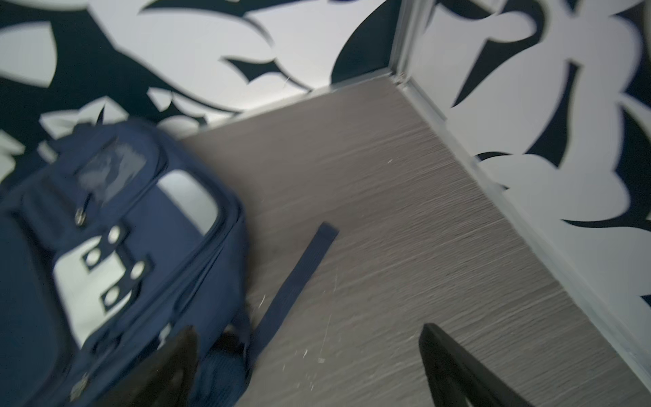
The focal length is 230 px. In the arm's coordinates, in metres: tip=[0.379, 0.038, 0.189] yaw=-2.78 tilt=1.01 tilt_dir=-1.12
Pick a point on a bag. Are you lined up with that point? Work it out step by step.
Bag: at (125, 245)
Spot straight below the gripper: (332, 344)
Offset right in the image ~ -0.239 m
Offset up in the image ~ 0.098 m
Image right, in the arm's axes = (cos(yaw), sin(yaw)) = (cos(-2.78), sin(-2.78)) = (-0.935, -0.354)
Image up, in the arm's axes = (-sin(yaw), cos(yaw)) = (0.354, -0.935)
Move = offset right * image right + offset up * image up = -0.239 * (-0.935, -0.354) + 0.098 * (0.354, -0.935) = (0.258, -0.007) m
Goal = tip + move = (0.379, 0.038) + (0.258, -0.007) = (0.637, 0.031) m
Distance to move = sqrt(0.258**2 + (-0.007)**2) = 0.258 m
Lined up (within 0.02 m)? 0.258 >= 0.02, so no
